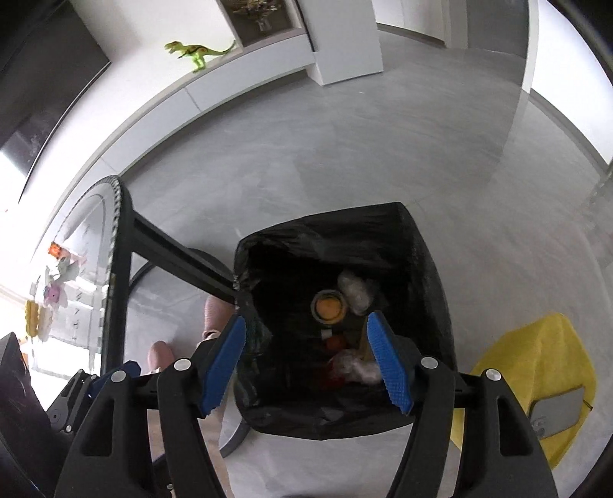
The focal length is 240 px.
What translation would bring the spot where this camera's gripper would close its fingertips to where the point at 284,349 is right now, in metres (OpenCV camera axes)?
(-0.047, 0.157, 0.343)

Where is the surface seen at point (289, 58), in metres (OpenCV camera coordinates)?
(-0.088, -1.025, 0.877)

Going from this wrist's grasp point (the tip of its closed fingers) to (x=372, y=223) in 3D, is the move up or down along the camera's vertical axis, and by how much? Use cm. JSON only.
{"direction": "up", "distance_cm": 9.8}

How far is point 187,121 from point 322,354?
129.9 cm

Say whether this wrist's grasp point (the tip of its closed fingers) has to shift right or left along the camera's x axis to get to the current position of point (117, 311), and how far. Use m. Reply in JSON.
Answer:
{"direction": "left", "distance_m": 0.229}

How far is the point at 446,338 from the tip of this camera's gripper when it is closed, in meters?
0.259

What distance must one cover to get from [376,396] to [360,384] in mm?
84

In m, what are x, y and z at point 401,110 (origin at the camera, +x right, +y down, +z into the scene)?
(0.423, -0.661, 0.835)

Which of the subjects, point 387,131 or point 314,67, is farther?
point 314,67

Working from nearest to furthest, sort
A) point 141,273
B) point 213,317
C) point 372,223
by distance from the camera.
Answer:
1. point 372,223
2. point 213,317
3. point 141,273

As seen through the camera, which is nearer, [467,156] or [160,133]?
[467,156]

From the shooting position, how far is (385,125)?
2.663ft

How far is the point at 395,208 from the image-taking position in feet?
1.278

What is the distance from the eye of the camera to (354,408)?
0.313 m

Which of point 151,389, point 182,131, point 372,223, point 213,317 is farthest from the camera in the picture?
point 182,131

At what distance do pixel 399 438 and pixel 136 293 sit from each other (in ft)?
3.536

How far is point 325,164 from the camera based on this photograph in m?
0.797

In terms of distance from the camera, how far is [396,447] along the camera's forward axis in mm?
386

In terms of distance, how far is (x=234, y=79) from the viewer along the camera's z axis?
0.901 m

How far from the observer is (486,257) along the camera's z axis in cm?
49.9

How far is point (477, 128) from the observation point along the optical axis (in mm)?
688

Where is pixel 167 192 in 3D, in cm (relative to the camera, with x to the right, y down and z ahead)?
(-73.3, -34.7, 105.1)

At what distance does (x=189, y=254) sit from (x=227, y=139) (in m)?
0.899

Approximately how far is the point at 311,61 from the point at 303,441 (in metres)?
1.564

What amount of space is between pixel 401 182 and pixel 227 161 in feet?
2.515

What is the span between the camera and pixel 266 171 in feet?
2.854

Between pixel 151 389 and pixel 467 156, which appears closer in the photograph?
pixel 151 389
